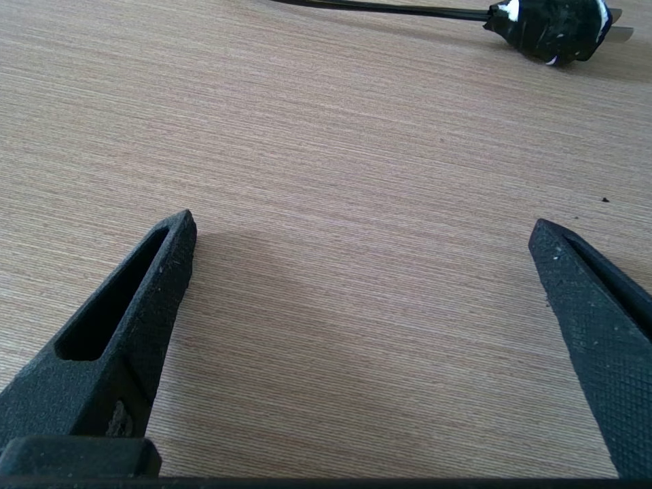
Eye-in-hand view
> How far away does pixel (456, 178) sit from the point where this was shot?
15.3 cm from the camera.
> Between pixel (260, 418) and pixel (596, 212), which is further from where the shot was taken?
Pixel (596, 212) is the farther one.
> Compute the norm of the vector from pixel (596, 212) to pixel (409, 133).
7.0 cm or so.
> Say the depth of pixel (409, 133).
Somewhere near 16.2 cm.
